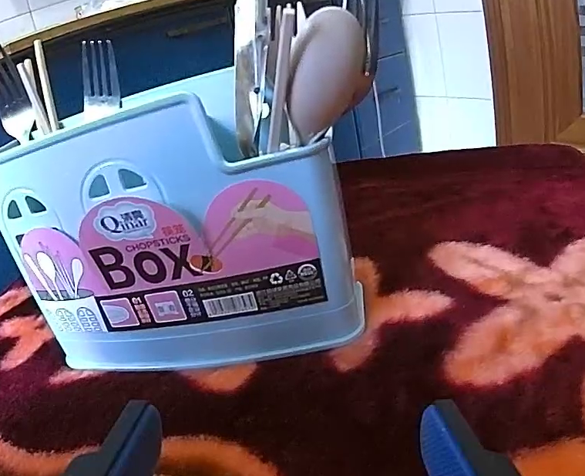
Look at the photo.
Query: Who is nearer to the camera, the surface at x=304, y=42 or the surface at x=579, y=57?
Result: the surface at x=304, y=42
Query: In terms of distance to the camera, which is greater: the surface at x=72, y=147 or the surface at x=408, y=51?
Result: the surface at x=408, y=51
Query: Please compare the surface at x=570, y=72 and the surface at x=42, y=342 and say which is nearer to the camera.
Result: the surface at x=42, y=342
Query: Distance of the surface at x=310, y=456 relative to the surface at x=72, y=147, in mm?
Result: 170 mm
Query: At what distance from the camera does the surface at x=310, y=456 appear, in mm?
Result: 172 mm
